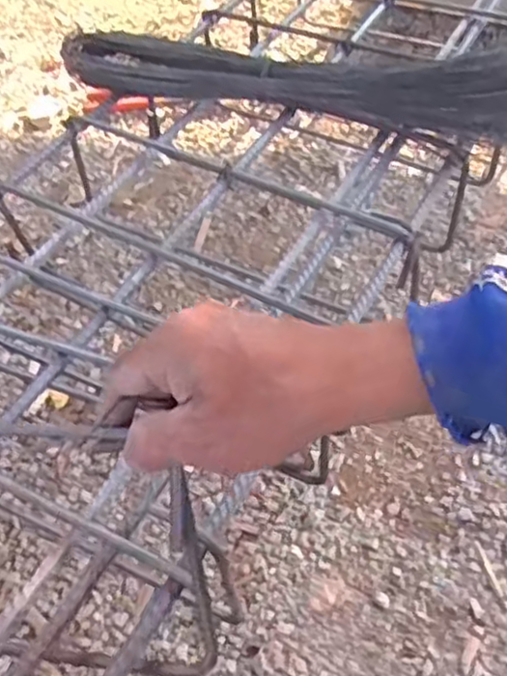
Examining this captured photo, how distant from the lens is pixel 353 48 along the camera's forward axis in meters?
0.69

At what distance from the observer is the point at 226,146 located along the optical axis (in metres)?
0.95

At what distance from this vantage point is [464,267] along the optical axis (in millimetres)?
795

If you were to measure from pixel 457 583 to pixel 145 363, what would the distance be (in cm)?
40.0

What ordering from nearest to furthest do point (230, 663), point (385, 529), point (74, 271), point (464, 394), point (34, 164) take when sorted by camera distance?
point (464, 394), point (230, 663), point (385, 529), point (74, 271), point (34, 164)

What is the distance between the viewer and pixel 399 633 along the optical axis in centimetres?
58.2

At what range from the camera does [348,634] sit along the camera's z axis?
583 mm

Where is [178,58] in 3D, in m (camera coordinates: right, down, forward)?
(-0.070, -0.259, 0.640)

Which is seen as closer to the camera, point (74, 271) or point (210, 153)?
point (74, 271)

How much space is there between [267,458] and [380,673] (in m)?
0.34

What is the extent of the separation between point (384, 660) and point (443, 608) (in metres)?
0.06

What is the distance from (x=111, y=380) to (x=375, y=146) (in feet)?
1.21

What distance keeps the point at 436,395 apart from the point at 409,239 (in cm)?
25.9

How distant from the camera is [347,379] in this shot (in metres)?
0.30

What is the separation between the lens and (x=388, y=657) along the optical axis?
57.1cm

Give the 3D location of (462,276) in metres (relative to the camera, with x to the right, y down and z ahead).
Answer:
(0.232, -0.069, 0.790)

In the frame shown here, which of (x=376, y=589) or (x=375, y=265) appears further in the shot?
(x=375, y=265)

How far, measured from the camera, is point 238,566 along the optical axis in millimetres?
614

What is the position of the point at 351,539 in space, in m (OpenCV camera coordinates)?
(0.083, 0.169, 0.628)

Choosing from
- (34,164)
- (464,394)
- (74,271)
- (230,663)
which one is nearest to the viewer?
(464,394)

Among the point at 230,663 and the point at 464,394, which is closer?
the point at 464,394

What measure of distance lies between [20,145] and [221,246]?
0.34 metres

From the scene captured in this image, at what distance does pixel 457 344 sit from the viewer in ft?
0.94
